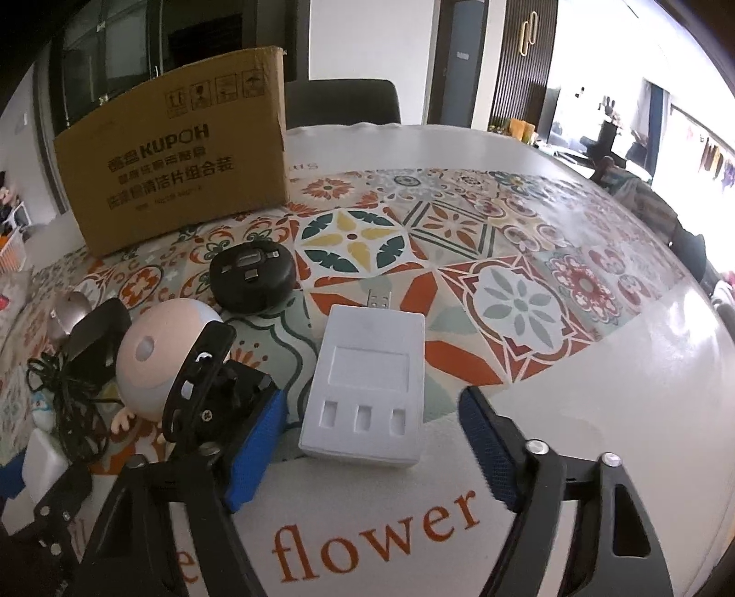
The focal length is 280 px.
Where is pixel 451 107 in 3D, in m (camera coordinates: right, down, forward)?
(0.921, -2.418, 2.534)

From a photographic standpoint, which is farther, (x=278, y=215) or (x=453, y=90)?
(x=453, y=90)

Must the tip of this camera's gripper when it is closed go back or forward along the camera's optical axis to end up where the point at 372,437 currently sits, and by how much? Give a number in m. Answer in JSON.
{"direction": "back", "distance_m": 0.029}

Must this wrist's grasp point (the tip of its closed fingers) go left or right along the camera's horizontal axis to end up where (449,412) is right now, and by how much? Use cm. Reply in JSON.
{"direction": "right", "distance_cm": 3.6}

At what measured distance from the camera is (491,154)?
42.8 centimetres

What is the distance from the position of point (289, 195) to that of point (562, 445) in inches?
11.01

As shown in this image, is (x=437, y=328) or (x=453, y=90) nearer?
(x=437, y=328)

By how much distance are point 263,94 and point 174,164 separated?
0.090m

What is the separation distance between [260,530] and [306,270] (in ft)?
0.508

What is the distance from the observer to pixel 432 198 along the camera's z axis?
0.883 ft

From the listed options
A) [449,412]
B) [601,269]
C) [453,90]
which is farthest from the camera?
[453,90]

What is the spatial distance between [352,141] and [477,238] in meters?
0.316

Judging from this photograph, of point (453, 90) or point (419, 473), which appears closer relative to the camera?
point (419, 473)

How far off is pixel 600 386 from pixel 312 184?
12.50 inches

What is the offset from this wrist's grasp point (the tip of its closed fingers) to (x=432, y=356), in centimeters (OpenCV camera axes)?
(3.1, -1.5, 1.7)

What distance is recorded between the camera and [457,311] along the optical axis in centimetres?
16.8

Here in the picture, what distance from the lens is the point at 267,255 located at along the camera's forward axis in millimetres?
155

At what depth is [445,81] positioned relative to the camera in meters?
2.428

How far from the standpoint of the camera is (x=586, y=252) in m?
0.233

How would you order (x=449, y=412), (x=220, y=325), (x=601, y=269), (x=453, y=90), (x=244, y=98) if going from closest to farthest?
(x=220, y=325), (x=449, y=412), (x=244, y=98), (x=601, y=269), (x=453, y=90)

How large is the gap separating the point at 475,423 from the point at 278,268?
125mm

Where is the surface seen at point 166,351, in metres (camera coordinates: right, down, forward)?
(-0.091, 0.015, 0.101)

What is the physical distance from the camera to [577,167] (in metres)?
2.114

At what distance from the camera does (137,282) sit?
0.174 meters

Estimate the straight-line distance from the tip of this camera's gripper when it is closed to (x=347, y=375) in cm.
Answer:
2.0

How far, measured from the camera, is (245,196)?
212 millimetres

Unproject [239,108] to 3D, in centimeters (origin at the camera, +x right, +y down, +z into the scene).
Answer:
(-9.8, -15.5, 15.1)
